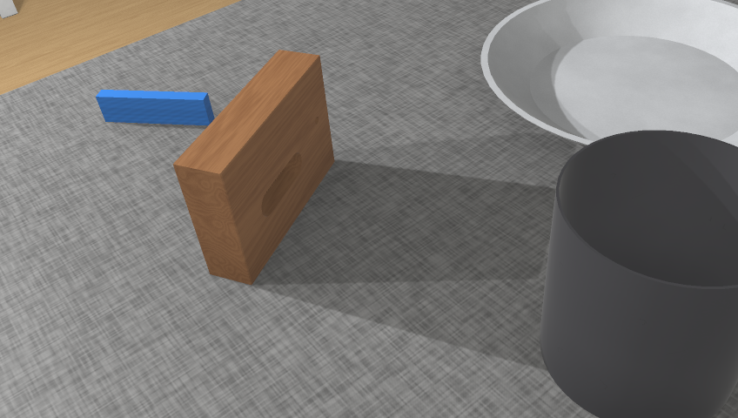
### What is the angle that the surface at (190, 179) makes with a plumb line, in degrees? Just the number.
0

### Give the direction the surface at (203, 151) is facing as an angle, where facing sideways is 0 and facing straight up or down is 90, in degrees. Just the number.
90

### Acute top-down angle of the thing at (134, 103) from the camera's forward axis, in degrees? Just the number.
76

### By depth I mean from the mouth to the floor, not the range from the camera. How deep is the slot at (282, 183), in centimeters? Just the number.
1.0

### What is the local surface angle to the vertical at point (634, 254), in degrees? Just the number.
1

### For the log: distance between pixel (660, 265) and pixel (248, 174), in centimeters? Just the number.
19.5

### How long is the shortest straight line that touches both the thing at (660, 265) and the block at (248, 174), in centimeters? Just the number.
13.9

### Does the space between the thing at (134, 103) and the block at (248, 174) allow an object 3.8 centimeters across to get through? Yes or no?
yes

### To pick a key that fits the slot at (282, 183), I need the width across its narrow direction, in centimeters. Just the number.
1.4

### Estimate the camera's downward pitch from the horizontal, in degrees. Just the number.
42

